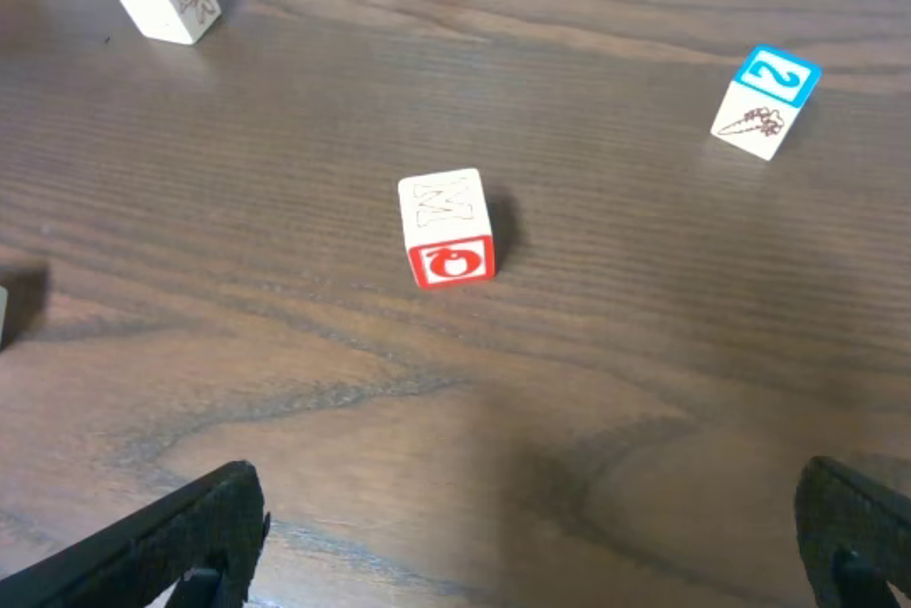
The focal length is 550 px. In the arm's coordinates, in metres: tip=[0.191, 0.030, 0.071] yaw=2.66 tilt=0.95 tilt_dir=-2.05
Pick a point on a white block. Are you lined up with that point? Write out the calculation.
White block: at (161, 26)
Spot straight below the gripper: (521, 552)
Gap right in the image: about -0.182 m
Gap up in the image: about 0.236 m
Image right, in the arm's axes = (cos(yaw), sin(yaw)) = (cos(2.66), sin(2.66)) = (-0.886, 0.463)
Image up, in the arm's axes = (-sin(yaw), cos(yaw)) = (-0.463, -0.886)
Move = gap right * image right + gap up * image up = -0.182 * (-0.886, 0.463) + 0.236 * (-0.463, -0.886) = (0.052, -0.293) m
New position = tip + move = (0.191, 0.030) + (0.052, -0.293) = (0.243, -0.263) m
Length of the move = sqrt(0.052^2 + (-0.293)^2) = 0.298 m
Lined up (within 0.02 m)? 0.298 >= 0.02, so no
